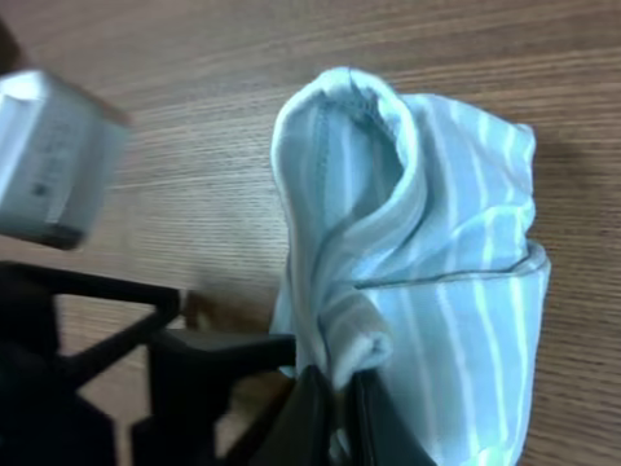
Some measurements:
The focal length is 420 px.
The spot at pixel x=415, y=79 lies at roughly 6.9in from the camera.
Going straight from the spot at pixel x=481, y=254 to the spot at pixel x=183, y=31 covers 8.5in.
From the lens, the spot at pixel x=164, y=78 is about 9.9in away.
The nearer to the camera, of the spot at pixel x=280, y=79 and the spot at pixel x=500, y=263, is the spot at pixel x=500, y=263.
